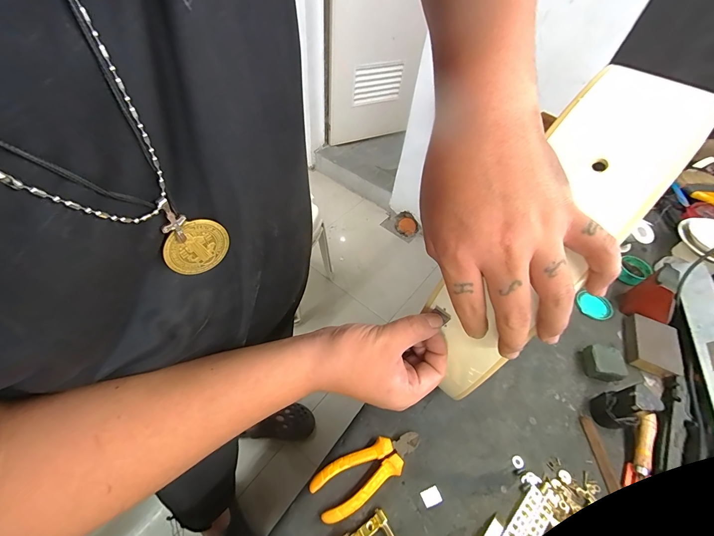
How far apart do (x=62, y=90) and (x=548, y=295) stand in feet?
0.882

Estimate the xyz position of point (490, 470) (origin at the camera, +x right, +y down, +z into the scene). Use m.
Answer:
(0.186, 0.283, 0.438)

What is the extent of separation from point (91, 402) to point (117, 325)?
3.31 inches

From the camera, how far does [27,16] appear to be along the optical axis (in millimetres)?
113

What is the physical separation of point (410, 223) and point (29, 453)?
172.2 cm

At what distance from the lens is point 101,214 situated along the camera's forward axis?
0.154 m

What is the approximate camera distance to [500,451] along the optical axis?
0.452 metres

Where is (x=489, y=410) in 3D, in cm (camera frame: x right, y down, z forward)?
(20.5, 22.1, 48.5)

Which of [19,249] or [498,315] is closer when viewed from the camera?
[19,249]

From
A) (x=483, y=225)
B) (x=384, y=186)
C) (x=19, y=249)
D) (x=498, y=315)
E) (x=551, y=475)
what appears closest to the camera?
(x=19, y=249)

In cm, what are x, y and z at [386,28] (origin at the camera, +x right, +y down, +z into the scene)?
(15.6, -128.8, 168.2)

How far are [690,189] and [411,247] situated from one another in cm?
106.0

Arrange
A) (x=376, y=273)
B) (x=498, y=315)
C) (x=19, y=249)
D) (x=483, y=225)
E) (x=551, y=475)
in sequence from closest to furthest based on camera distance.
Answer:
1. (x=19, y=249)
2. (x=483, y=225)
3. (x=498, y=315)
4. (x=551, y=475)
5. (x=376, y=273)

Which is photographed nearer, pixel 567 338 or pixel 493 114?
pixel 493 114

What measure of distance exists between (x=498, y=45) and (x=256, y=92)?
0.507ft

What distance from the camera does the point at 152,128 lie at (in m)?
0.163

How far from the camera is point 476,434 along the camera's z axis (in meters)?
0.464

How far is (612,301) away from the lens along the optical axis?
638mm

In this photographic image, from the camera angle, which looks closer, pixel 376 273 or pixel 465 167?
pixel 465 167

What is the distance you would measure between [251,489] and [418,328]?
1.050 meters

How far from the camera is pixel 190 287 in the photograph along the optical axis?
236 millimetres

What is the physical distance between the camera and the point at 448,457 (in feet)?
1.459

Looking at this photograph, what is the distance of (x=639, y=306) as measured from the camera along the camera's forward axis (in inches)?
23.04
